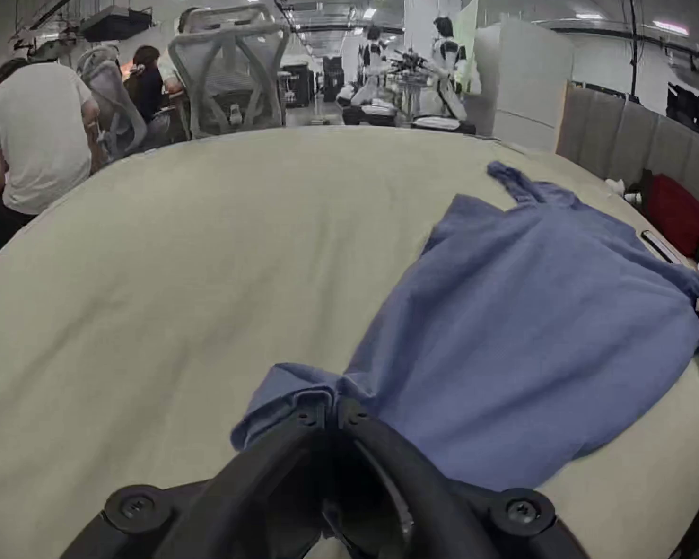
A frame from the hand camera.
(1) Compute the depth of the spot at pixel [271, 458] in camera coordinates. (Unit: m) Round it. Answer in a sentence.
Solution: From the lens, the spot at pixel [271, 458] is about 0.06 m away.
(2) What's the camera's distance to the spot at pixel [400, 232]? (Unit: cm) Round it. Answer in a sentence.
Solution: The depth of the spot at pixel [400, 232] is 27 cm.
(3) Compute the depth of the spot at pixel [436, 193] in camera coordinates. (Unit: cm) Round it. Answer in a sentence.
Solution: The spot at pixel [436, 193] has a depth from the camera of 36 cm.
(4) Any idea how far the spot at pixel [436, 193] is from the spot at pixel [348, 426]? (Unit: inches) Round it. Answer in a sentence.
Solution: A string stretched from the spot at pixel [436, 193] to the spot at pixel [348, 426] would measure 14 in.
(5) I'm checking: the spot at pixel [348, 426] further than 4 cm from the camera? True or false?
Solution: true
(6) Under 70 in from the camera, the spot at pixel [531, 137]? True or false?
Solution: false
